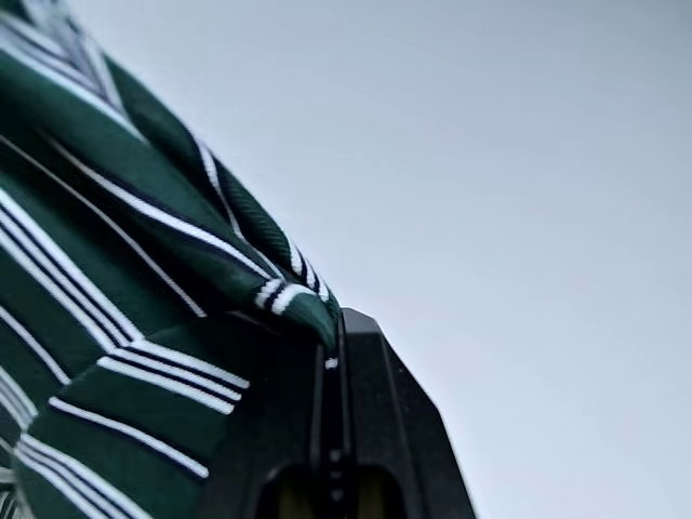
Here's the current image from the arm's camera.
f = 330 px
What is the Euclidean distance between the T-shirt at <119, 304> and the surface at <149, 359>? Roughly is fine.
Answer:
19 millimeters
The surface at <25, 420> — depth?
1. 32 millimeters
2. 89 millimeters
3. 53 millimeters
4. 148 millimeters
Answer:
2.
Find the depth of the T-shirt at <119, 304>.
1. 200 millimeters
2. 135 millimeters
3. 92 millimeters
Answer:
3.
Give the depth of the surface at <89, 469> relative to the camera.
1. 76 millimeters
2. 121 millimeters
Answer:
1.
Give an estimate of the distance between the surface at <17, 404> and the surface at <12, 423>. Roughly is fine.
Answer:
7 millimeters
Estimate how far from the lens the surface at <136, 369> is.
1. 31 millimeters
2. 51 millimeters
3. 84 millimeters
4. 139 millimeters
Answer:
3.
What is the depth value of the surface at <94, 504>?
1. 75 millimeters
2. 39 millimeters
Answer:
1.
What's the distance from my viewpoint to the surface at <149, 359>?
1. 279 millimeters
2. 47 millimeters
3. 86 millimeters
4. 154 millimeters
Answer:
3.
